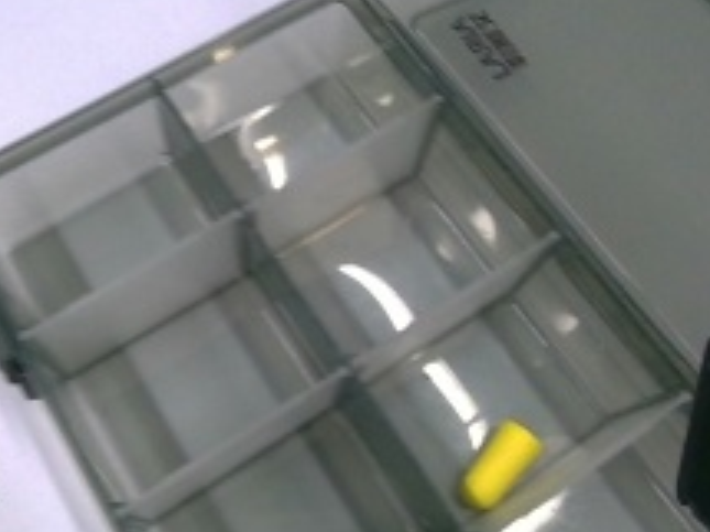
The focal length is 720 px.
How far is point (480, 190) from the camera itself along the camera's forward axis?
0.234m

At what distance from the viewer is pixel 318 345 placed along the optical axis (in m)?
0.184

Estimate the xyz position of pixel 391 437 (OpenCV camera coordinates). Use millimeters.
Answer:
(8, 41, 173)

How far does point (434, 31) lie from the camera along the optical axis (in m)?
0.235

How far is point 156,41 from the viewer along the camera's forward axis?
247mm

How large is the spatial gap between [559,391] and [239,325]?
9.4 centimetres

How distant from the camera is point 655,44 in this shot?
0.845 feet

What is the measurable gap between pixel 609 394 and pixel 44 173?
173mm

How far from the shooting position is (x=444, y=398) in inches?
8.26

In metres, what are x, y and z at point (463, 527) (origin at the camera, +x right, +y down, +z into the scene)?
(0.024, 0.059, 0.164)

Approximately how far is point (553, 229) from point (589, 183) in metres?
0.048

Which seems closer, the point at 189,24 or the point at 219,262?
the point at 219,262

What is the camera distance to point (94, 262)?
214 millimetres

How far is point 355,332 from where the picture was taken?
8.45 inches

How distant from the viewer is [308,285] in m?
0.219

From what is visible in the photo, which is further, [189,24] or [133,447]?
[189,24]

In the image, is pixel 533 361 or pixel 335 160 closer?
pixel 335 160

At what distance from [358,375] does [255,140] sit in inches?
3.89

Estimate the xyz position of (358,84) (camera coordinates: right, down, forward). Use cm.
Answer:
(0.0, -6.1, 24.6)

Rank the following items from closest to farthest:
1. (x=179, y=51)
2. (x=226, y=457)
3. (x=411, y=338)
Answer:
1. (x=226, y=457)
2. (x=411, y=338)
3. (x=179, y=51)

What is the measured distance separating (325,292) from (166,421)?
0.061 meters

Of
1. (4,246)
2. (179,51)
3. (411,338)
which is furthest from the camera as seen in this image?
(179,51)

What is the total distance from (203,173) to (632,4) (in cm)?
16.3
